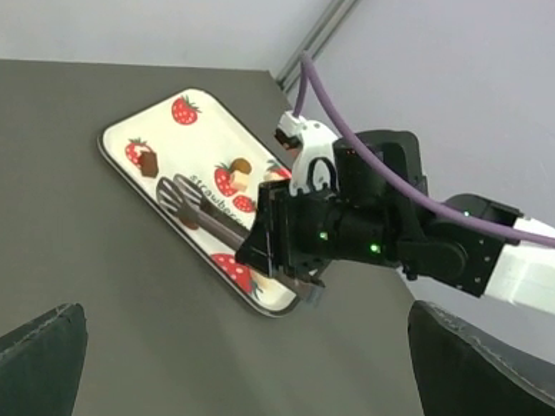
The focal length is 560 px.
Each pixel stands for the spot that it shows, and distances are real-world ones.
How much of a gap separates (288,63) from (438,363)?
1.030m

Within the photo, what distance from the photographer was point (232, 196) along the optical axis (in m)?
0.826

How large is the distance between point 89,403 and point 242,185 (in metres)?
0.409

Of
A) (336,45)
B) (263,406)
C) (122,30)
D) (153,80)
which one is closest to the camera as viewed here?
(263,406)

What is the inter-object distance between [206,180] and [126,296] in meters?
0.244

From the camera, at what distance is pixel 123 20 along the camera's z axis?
0.806 meters

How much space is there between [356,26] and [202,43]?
0.913 ft

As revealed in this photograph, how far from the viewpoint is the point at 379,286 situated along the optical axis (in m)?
0.891

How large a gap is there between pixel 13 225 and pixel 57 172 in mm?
101

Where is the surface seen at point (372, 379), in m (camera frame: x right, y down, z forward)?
(0.131, 0.237, 0.766)

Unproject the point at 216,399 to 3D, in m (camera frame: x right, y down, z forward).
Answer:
(-0.069, 0.217, 0.617)

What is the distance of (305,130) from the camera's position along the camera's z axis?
0.552m

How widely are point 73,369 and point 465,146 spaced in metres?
0.843

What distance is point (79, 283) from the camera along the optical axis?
23.96 inches

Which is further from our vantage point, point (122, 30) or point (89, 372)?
point (122, 30)

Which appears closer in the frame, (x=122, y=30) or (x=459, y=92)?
(x=122, y=30)

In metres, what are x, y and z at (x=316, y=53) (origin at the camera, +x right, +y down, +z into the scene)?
(0.072, -0.290, 1.080)

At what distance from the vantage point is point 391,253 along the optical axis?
0.496m

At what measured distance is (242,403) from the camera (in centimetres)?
63.1

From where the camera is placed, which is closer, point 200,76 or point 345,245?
point 345,245

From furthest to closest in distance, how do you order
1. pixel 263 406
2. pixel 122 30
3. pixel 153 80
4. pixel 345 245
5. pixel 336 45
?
pixel 336 45
pixel 153 80
pixel 122 30
pixel 263 406
pixel 345 245

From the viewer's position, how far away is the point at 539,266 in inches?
17.00

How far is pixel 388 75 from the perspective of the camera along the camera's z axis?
3.207 ft
